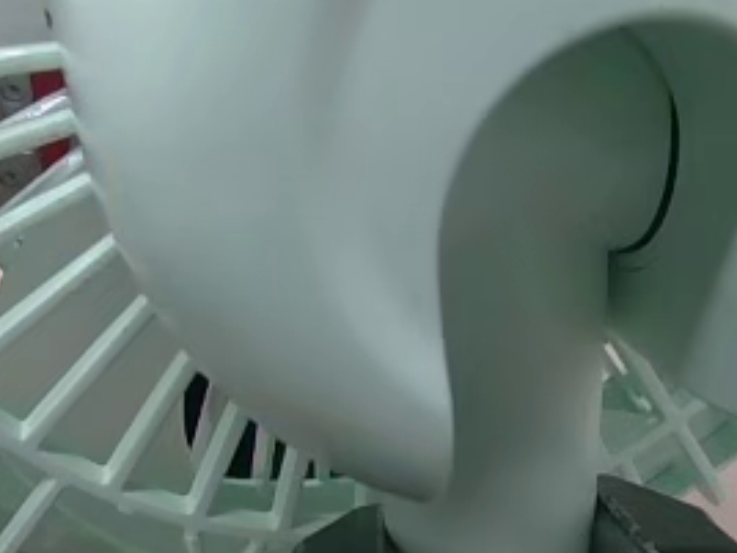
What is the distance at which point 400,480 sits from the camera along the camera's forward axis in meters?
0.063

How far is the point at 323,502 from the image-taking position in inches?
3.69

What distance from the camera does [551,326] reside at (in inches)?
2.78

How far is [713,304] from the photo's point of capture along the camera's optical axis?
0.065 m

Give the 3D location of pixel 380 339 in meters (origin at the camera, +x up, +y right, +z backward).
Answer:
(-0.003, 0.001, -0.058)

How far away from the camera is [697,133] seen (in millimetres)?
63

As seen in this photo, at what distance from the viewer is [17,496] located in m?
0.091

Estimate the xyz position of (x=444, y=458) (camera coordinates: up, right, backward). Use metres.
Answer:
(-0.010, 0.004, -0.061)

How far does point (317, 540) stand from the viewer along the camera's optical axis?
3.02 inches

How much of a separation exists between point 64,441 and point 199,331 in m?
0.037

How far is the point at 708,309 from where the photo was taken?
0.214 ft

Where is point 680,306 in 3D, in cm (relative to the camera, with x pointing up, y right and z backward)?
(-0.2, 2.0, -6.8)

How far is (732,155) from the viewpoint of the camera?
0.203 feet
